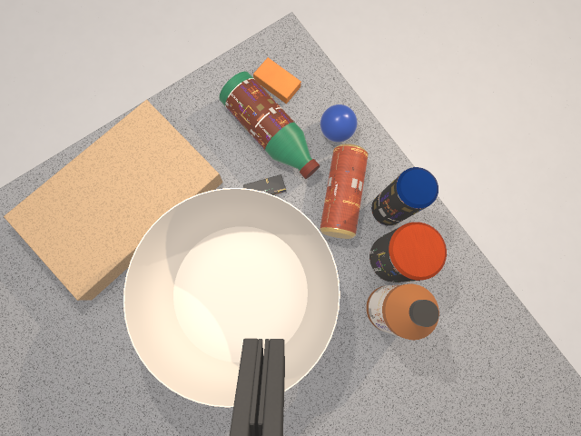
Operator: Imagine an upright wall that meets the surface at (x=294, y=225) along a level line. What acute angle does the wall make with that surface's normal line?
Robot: 78°
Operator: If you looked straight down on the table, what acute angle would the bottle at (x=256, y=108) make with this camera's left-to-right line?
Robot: 48°
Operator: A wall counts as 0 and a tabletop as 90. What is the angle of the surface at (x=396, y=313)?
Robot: 36°
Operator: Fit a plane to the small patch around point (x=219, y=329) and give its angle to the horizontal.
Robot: 0°
